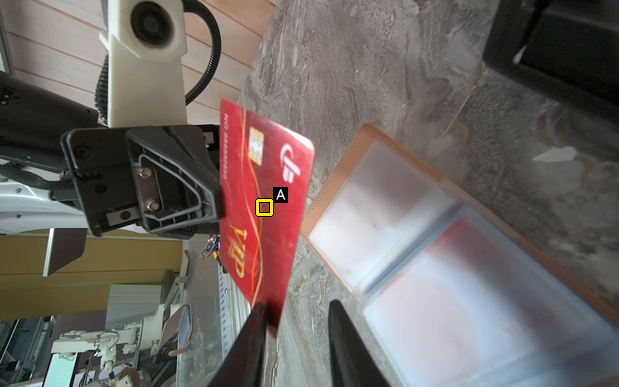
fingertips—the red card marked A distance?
0.048 m
